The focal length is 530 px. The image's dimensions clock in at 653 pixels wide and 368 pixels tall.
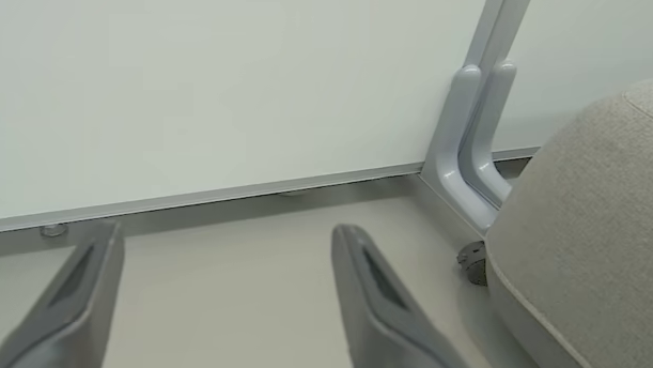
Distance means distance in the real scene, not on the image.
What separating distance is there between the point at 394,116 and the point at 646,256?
36.7 cm

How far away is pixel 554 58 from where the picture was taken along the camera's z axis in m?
0.85

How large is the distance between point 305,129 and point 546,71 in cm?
39.6

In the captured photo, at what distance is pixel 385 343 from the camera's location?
0.08 metres

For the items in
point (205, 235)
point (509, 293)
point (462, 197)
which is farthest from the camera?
point (462, 197)

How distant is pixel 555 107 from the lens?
930mm

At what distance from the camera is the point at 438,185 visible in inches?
32.63

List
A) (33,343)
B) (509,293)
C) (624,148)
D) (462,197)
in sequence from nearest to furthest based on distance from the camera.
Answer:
1. (33,343)
2. (624,148)
3. (509,293)
4. (462,197)

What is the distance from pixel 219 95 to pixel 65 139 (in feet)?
0.61

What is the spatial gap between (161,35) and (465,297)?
513 millimetres

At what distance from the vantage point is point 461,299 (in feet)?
2.42

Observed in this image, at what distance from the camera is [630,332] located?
1.614ft

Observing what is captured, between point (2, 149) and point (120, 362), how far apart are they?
0.891 feet

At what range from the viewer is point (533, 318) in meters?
0.58

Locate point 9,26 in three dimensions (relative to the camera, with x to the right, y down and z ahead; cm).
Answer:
(-30.1, -15.5, 45.7)

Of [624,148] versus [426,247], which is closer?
[624,148]

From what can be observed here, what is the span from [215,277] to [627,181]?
447mm

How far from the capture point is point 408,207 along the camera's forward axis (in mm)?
881

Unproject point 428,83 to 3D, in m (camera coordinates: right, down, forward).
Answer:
(0.134, -0.135, 0.763)

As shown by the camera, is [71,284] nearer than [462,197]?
Yes

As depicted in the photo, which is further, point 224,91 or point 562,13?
point 562,13

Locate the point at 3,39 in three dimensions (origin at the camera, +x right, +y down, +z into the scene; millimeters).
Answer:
(-309, -144, 461)

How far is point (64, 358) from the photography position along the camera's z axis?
0.07m
